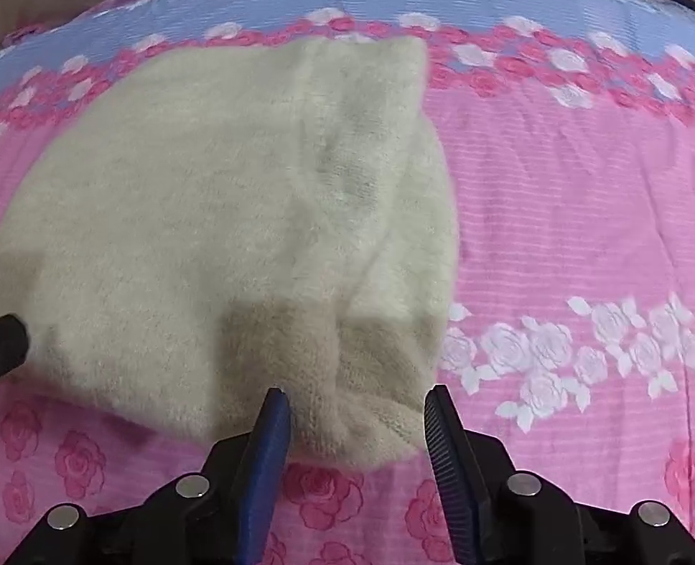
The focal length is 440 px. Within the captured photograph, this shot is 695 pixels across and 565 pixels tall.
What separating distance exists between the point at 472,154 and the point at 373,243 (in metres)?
0.124

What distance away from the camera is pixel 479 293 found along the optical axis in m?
0.221

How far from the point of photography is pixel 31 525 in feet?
0.559

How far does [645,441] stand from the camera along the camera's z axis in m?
0.174

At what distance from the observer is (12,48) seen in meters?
0.479

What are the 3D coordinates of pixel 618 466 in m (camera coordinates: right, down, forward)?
(0.129, 0.087, 0.171)

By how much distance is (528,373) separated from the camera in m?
0.198

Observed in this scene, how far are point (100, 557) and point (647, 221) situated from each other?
31.0cm

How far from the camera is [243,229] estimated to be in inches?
7.48

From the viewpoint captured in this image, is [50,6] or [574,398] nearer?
[574,398]

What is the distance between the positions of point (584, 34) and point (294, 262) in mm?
388

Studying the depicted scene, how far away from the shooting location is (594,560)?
6.4 centimetres

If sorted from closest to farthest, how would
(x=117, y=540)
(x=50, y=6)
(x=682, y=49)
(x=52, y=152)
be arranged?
(x=117, y=540) → (x=52, y=152) → (x=682, y=49) → (x=50, y=6)

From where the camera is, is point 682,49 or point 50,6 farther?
point 50,6

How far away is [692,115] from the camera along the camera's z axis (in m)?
0.287

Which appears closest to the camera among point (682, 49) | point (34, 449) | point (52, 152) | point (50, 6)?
point (34, 449)

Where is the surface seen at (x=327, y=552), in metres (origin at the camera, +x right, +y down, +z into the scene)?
(-0.009, 0.116, 0.166)

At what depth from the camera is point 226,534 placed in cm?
7.0

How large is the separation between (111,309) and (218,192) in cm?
7.4

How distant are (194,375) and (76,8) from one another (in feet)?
2.230

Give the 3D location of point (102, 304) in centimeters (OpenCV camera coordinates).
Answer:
(-10.8, 0.9, 17.5)

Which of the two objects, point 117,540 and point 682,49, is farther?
point 682,49

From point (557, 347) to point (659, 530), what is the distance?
15.1 centimetres
